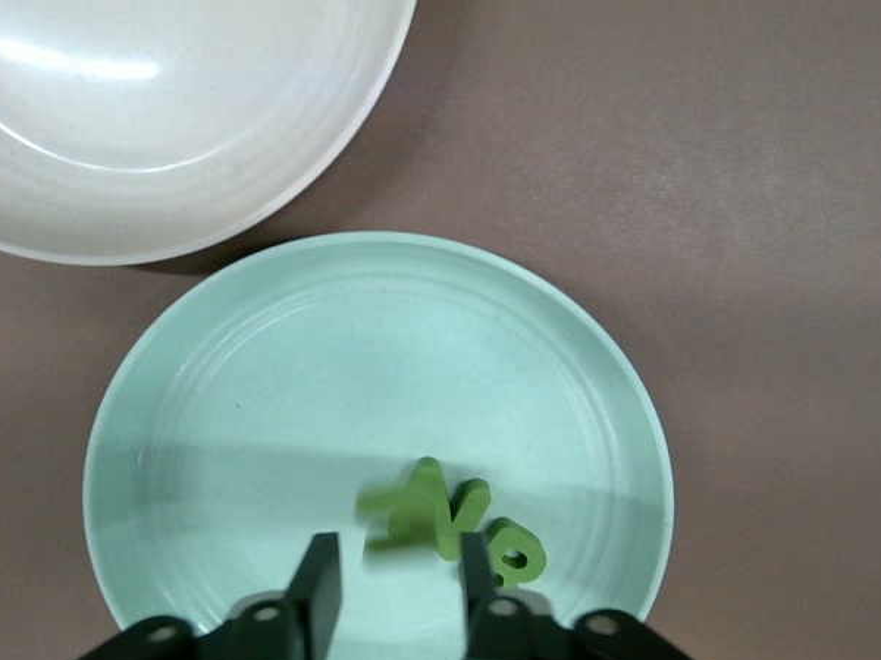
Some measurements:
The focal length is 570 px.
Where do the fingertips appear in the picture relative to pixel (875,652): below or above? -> above
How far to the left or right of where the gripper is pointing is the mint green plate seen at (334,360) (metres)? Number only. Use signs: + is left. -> +0.025
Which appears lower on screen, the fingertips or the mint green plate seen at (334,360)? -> the fingertips
